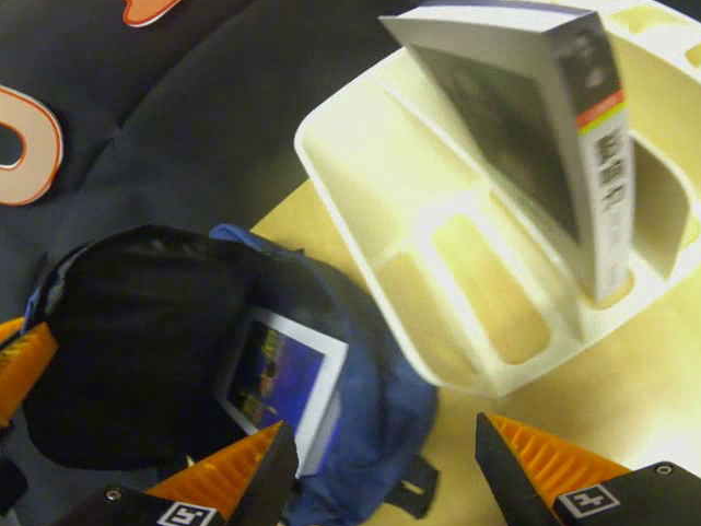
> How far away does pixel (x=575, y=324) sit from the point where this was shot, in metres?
0.24 metres.
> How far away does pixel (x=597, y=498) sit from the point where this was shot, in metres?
0.05 metres.
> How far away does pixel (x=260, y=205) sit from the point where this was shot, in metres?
0.57 metres.
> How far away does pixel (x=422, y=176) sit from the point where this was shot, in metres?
0.35 metres.
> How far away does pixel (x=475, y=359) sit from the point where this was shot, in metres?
0.28 metres.
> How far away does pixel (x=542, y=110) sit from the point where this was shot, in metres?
0.11 metres.
